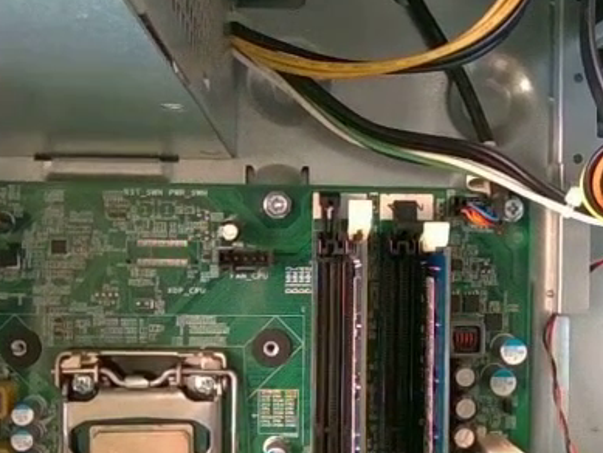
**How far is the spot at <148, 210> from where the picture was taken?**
18.8 cm.

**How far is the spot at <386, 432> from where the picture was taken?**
17.9 cm.

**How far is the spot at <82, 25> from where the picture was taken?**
7.6 cm.

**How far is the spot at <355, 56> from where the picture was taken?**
20.1 cm.

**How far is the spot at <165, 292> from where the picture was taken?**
18.7 cm.

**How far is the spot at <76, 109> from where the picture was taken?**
12.7 cm.

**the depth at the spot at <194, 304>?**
18.7 cm.

